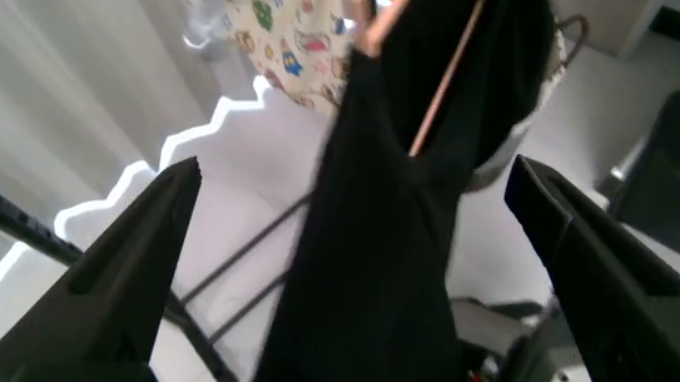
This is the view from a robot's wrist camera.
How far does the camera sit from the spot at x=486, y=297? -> Looks like 105.5 cm.
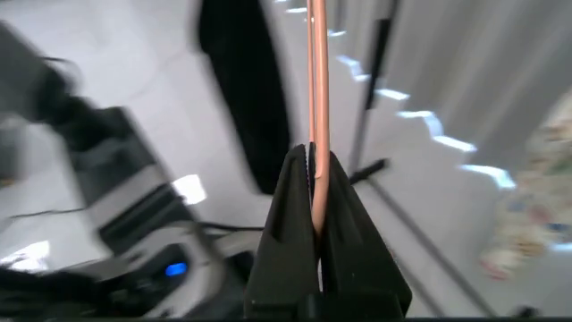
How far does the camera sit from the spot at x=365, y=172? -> Looks like 128.5 cm.
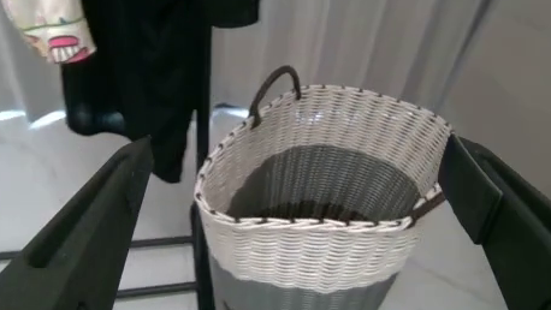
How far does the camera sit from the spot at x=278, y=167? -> Looks like 82.1 cm.
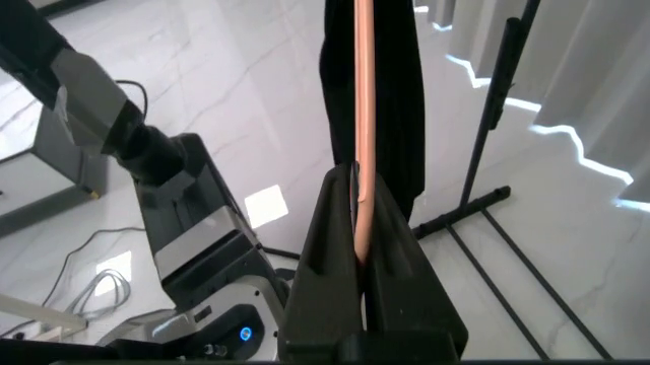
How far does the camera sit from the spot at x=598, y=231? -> Looks like 104.2 cm.
